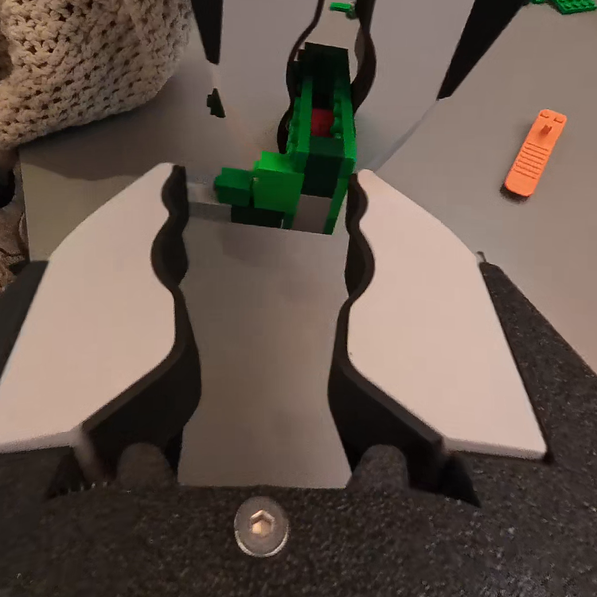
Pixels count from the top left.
How much distance separates the camera from the spot at 77,183?
Options: 50.3cm | 23.9cm | 11.3cm
23.9cm
Can you measure the spot at 378,309 to the spot at 207,316?
Options: 7.9cm | 13.6cm
13.6cm
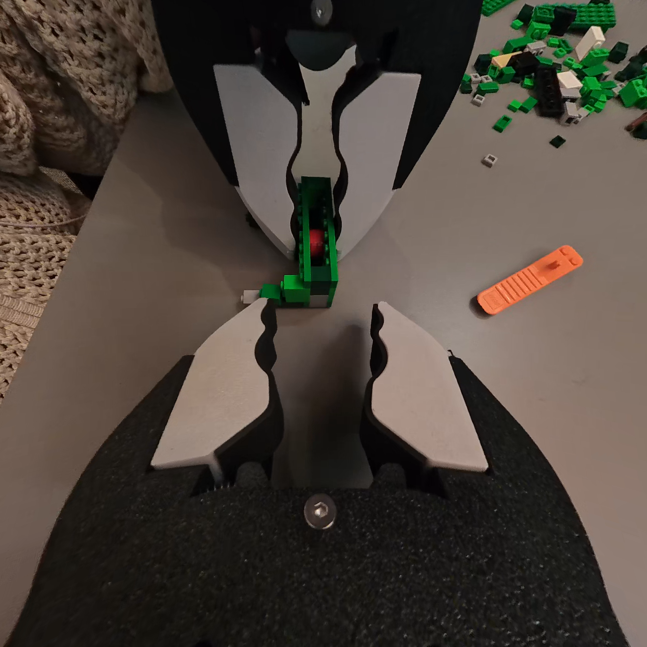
How much distance separates the camera from the spot at 288,437?
Options: 13.7cm | 6.3cm
13.7cm
Can you measure the spot at 629,561 to the spot at 177,465?
Options: 31.1cm | 20.4cm | 13.3cm | 8.7cm
20.4cm
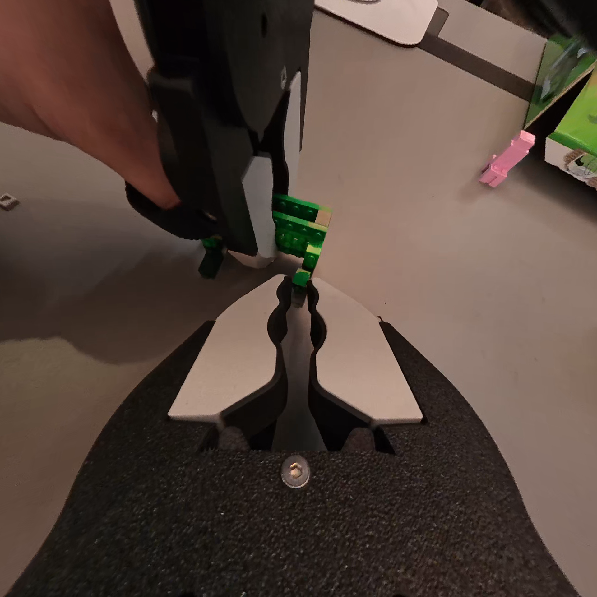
How much distance separates the camera from the spot at 83,123?
Options: 6.6cm | 4.0cm
6.6cm
Can you measure the spot at 534,431 to the spot at 561,469?
2.4cm
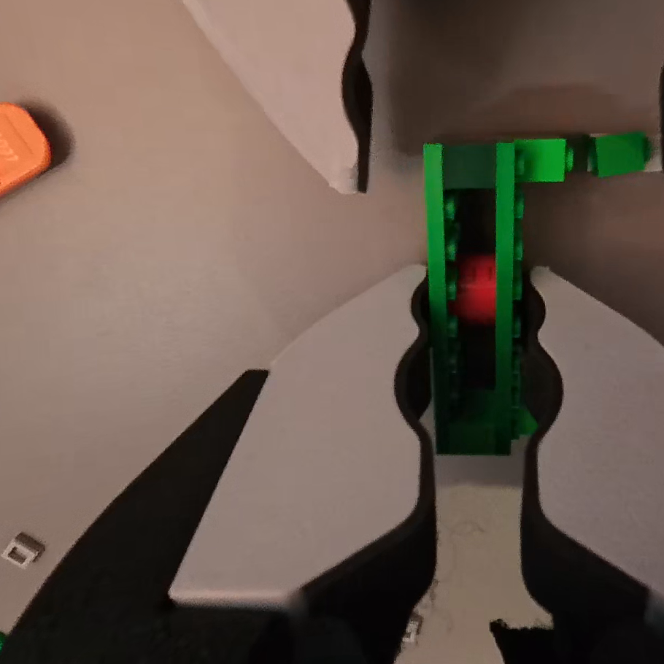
How much distance separates the camera from the spot at 368,518?
Options: 4.8cm | 7.3cm | 16.4cm | 10.9cm
7.3cm
Can you measure the spot at 74,465 to the spot at 293,562?
Options: 13.6cm | 9.5cm | 4.6cm | 6.6cm
13.6cm
